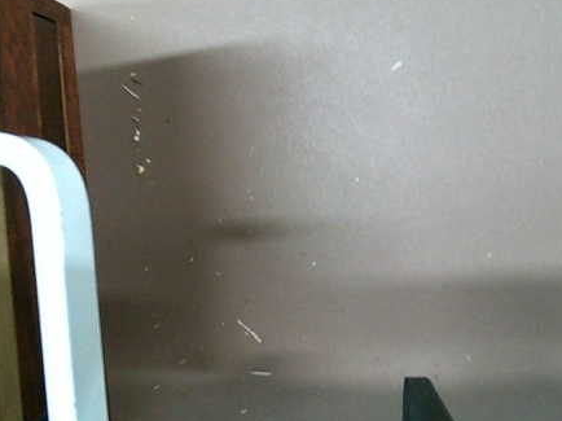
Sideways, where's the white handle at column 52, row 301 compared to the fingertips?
Left 4.4 centimetres.
